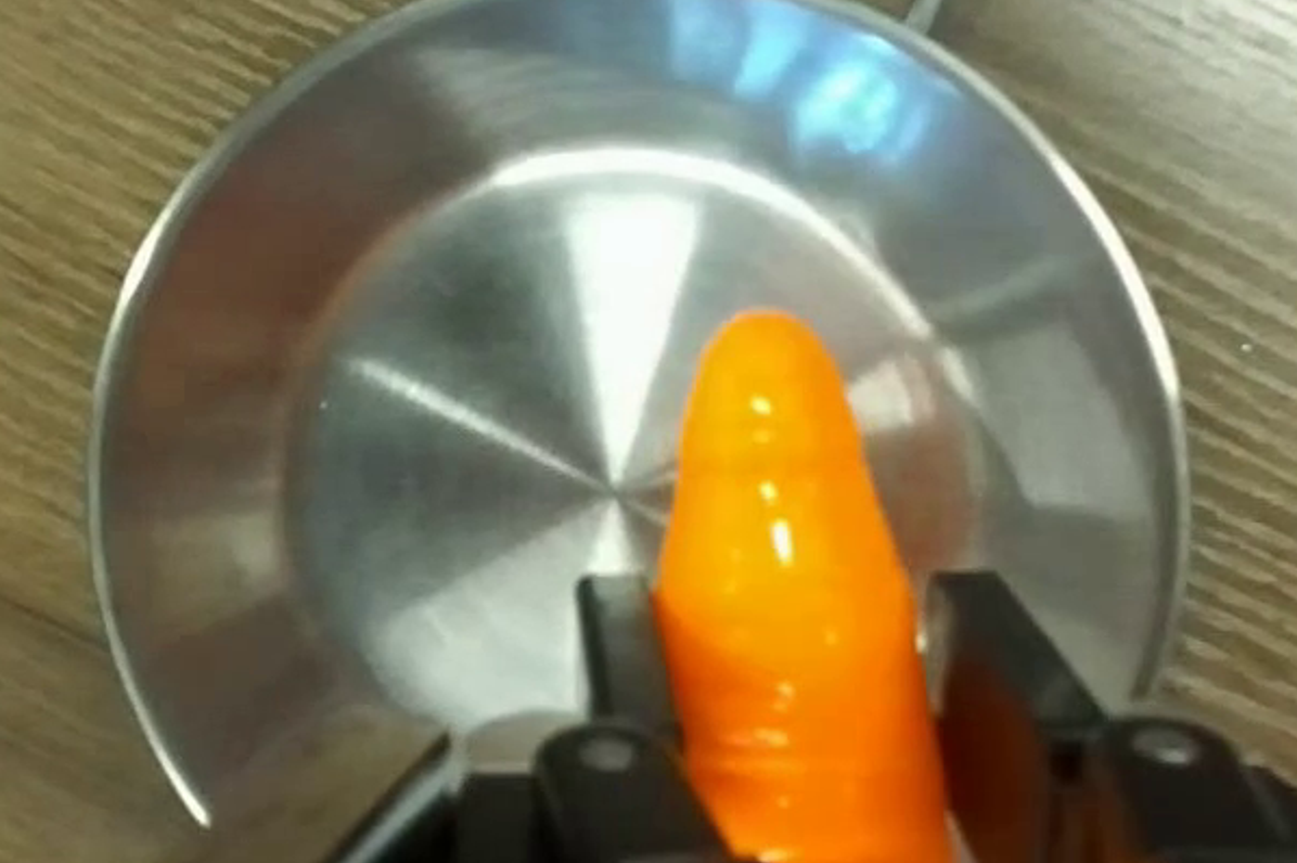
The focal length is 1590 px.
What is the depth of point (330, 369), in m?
0.224
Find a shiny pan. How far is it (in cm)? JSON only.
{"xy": [463, 469], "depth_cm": 22.6}
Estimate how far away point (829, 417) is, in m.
0.170
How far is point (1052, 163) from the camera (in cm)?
18.8
